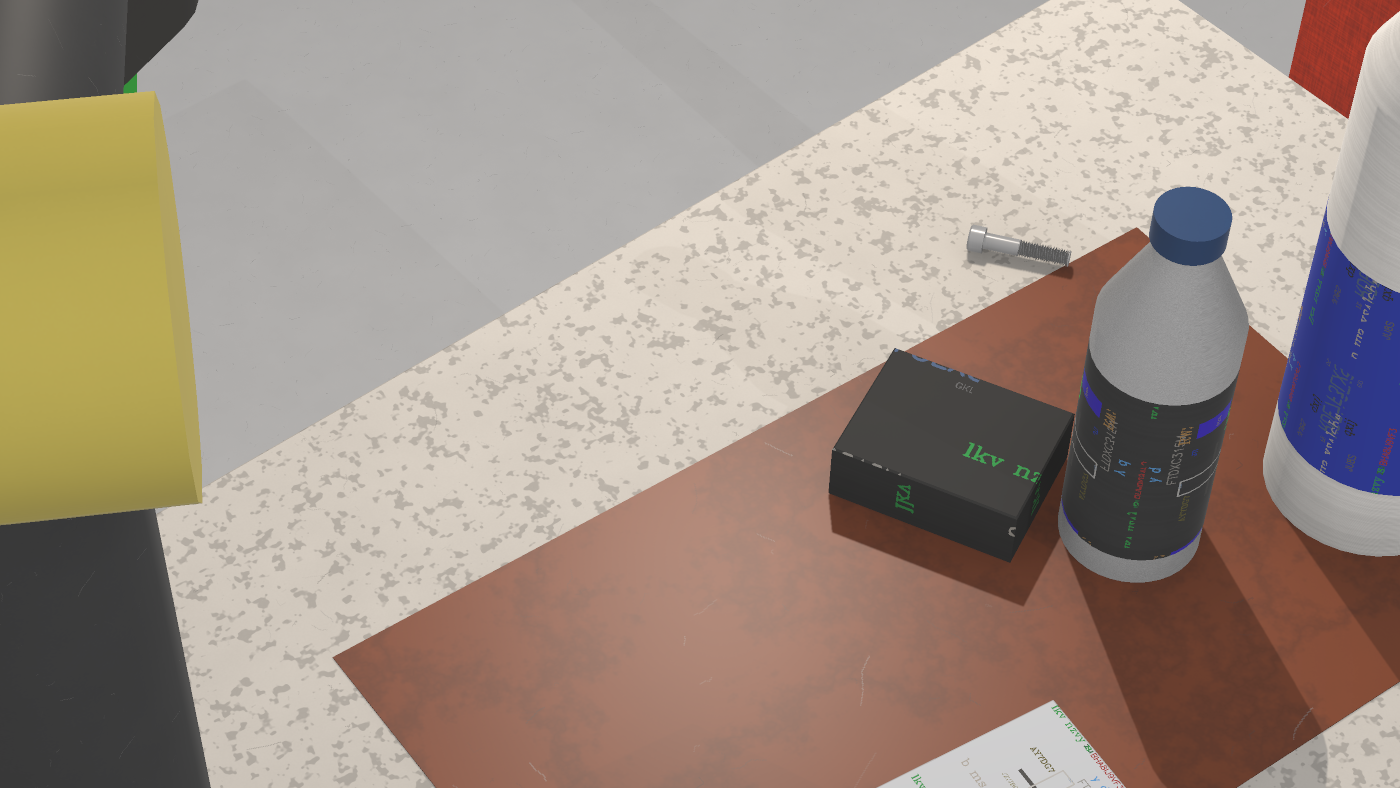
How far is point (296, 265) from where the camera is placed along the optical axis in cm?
225.0

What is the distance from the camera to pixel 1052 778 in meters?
1.034

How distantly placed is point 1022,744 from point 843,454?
23.8 cm

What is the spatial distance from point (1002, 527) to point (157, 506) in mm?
664

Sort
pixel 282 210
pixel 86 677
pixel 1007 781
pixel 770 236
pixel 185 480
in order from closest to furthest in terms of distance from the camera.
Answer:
pixel 185 480
pixel 86 677
pixel 1007 781
pixel 770 236
pixel 282 210

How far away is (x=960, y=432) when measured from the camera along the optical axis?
1.262 meters

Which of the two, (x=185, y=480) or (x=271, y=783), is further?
(x=271, y=783)

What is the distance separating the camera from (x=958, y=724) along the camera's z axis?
119.7 cm

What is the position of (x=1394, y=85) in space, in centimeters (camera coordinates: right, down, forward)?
(25.8, -11.5, 110.1)

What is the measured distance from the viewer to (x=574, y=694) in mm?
1203

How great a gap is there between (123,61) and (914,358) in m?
0.640

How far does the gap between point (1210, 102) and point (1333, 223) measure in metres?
0.295

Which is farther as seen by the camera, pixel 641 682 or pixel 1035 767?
pixel 641 682

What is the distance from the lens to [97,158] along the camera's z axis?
596 mm

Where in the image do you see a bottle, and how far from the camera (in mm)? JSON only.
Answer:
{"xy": [1155, 396], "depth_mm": 1163}

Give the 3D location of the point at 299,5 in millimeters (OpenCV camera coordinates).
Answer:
(-331, -322, 2452)

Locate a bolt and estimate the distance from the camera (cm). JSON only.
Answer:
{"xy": [1013, 246], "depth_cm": 136.8}

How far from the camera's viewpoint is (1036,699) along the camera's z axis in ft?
3.958

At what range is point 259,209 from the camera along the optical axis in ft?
7.513
